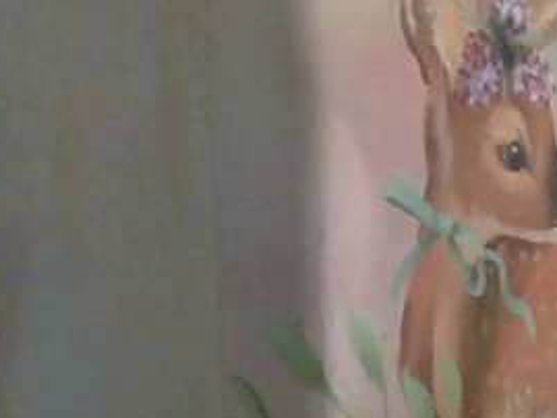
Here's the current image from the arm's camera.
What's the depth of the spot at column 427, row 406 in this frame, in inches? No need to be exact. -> 3 in
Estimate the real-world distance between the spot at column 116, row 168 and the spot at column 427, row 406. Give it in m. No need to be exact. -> 0.04 m
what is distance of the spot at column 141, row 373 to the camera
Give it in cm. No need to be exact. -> 9 cm
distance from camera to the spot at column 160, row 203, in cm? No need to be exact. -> 9 cm
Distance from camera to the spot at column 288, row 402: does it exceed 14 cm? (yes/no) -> no
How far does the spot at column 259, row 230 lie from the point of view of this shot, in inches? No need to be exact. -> 3 in
